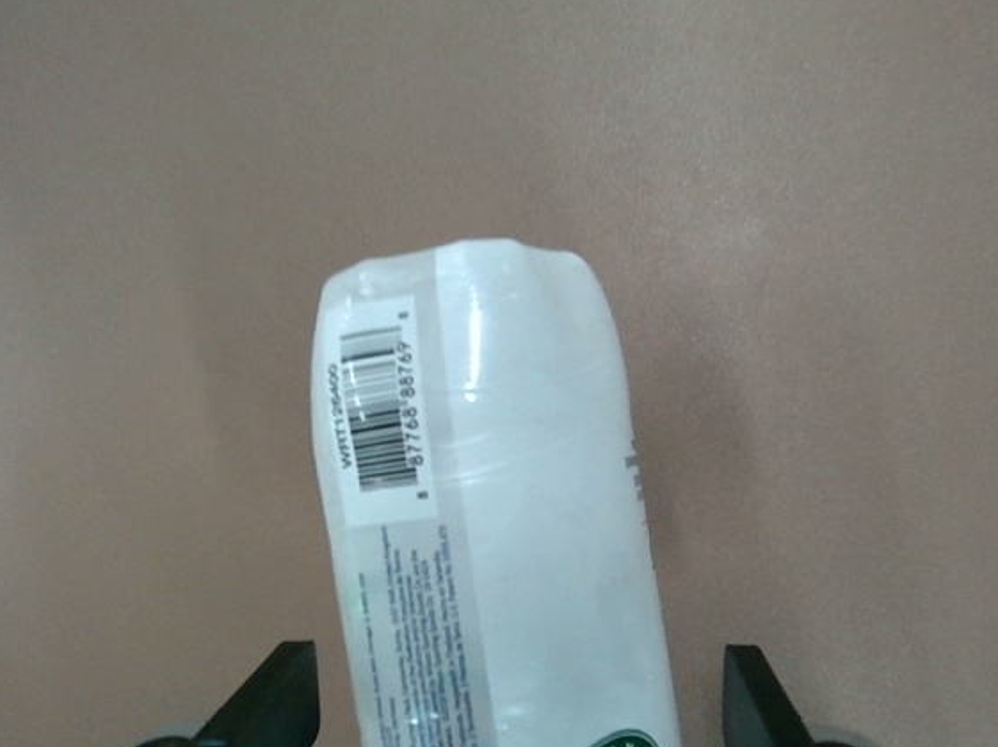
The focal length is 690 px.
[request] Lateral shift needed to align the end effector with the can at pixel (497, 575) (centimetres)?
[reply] 0.2 cm left
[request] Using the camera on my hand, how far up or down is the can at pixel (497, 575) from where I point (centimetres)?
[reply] 3.6 cm up
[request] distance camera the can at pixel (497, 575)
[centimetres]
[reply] about 13.0 cm
